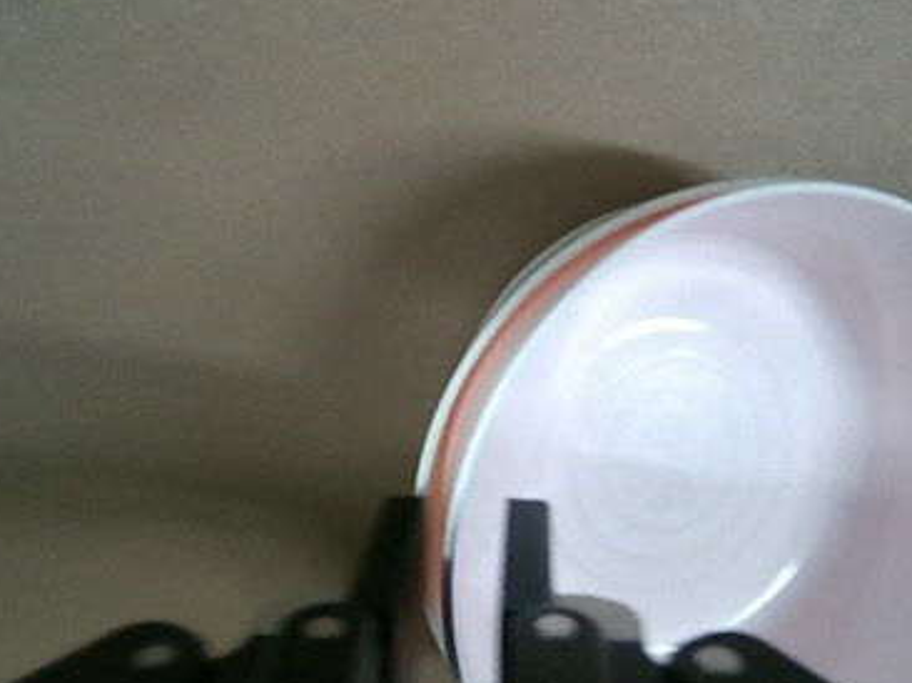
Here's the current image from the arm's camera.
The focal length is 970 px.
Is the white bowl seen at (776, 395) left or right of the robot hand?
Right.
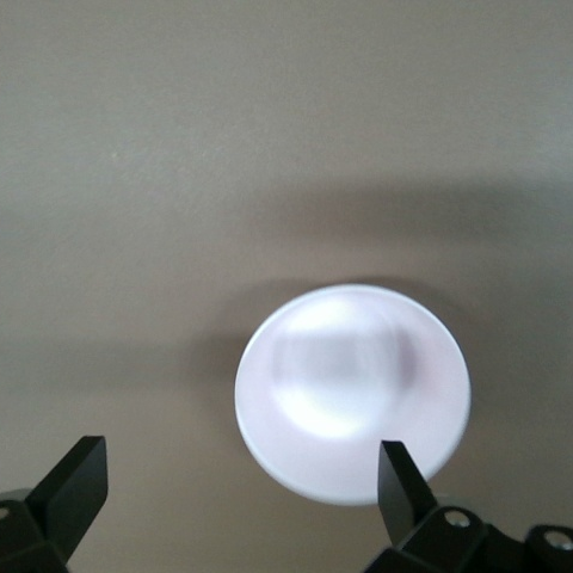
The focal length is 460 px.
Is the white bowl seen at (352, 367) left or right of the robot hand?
Right.
